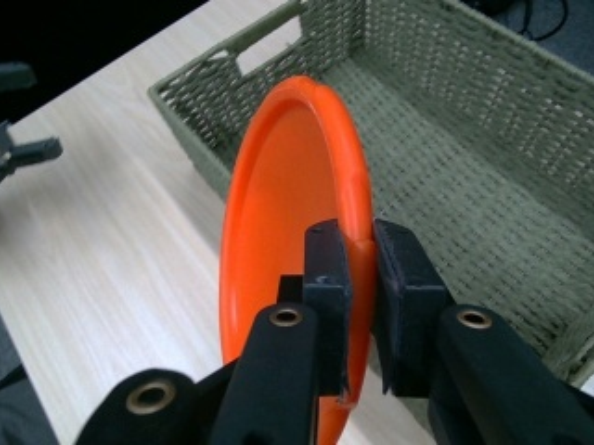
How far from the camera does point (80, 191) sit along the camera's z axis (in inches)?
18.85

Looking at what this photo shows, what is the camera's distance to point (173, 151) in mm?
482

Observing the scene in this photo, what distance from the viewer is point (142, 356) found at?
0.383m

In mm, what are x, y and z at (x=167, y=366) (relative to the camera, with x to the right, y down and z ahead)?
(-118, 132, 375)

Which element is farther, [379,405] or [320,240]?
[379,405]

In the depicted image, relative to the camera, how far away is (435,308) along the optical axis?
73mm

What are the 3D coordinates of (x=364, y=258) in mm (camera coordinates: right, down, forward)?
(15, 8, 91)

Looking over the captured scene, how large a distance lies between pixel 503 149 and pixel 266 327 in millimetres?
417

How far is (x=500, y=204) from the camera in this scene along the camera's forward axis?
38.6cm

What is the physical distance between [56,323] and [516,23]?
1722 mm

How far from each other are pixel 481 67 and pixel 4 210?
1.787ft

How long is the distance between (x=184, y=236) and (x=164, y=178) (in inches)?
3.18

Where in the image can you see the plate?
[284, 214]

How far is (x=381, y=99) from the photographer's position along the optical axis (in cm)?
46.1

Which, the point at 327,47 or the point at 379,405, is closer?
the point at 379,405

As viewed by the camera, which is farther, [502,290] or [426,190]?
[426,190]

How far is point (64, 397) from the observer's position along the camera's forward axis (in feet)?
1.240

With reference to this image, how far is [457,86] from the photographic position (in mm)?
413
